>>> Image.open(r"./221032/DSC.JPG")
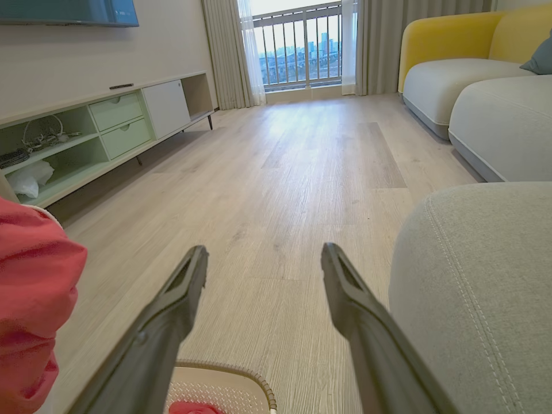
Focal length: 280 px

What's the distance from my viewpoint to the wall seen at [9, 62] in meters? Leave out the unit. 1.26
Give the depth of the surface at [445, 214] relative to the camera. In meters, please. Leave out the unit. 0.40
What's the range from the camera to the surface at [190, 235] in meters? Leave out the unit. 1.09
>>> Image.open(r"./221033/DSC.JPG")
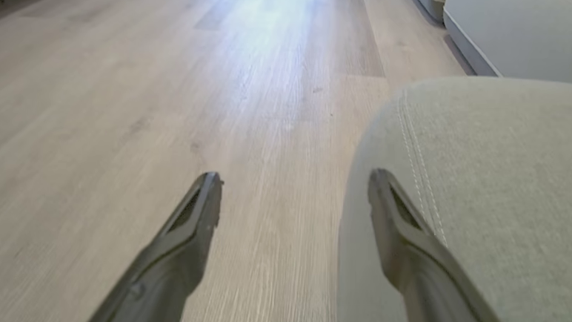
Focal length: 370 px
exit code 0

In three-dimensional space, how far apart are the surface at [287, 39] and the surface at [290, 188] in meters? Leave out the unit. 0.80
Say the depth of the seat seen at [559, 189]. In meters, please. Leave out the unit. 0.23
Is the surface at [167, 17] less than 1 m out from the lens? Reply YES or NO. NO.
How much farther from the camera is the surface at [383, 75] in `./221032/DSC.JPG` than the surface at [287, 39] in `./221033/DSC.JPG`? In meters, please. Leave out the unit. 1.97
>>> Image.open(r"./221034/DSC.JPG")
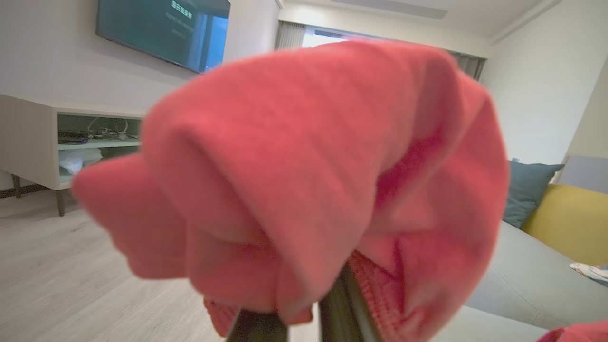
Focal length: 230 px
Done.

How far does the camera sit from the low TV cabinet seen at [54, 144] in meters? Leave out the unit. 0.93
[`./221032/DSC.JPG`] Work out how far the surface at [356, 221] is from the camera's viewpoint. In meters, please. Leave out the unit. 1.05
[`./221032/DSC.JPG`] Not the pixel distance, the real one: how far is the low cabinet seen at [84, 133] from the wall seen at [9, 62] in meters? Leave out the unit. 0.47
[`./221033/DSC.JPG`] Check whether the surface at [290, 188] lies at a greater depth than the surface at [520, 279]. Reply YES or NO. YES.
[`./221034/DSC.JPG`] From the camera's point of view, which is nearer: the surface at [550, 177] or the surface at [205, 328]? surface at [205, 328]
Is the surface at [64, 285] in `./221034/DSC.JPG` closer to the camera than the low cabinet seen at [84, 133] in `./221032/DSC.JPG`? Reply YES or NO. YES.
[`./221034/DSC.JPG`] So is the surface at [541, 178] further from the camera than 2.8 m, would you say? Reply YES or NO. NO.
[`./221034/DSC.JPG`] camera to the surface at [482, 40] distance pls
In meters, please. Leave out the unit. 3.15
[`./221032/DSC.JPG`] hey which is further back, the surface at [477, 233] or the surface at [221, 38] surface at [221, 38]
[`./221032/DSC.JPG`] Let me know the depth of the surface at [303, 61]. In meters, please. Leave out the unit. 3.57
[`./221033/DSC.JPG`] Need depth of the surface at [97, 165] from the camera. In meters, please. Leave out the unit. 0.77
